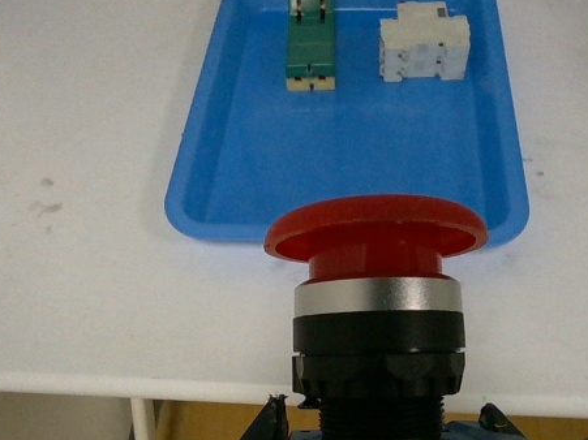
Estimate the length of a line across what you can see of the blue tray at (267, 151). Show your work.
Real size ≈ 26.4 cm
Edge pixels: (192, 104), (513, 109)
Apparent size = √((513 − 192)² + (109 − 104)²) = 321 px
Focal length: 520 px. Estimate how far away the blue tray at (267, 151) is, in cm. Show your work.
Distance from the camera = focal length × real size ÷ apparent size = 520 × 26.4 ÷ 321 = 42.8 cm
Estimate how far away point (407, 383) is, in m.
0.078
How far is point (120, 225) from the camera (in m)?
0.425
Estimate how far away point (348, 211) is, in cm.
7.7
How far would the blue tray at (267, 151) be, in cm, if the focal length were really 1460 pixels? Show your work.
Distance from the camera = focal length × real size ÷ apparent size = 1460 × 26.4 ÷ 321 = 120.1 cm
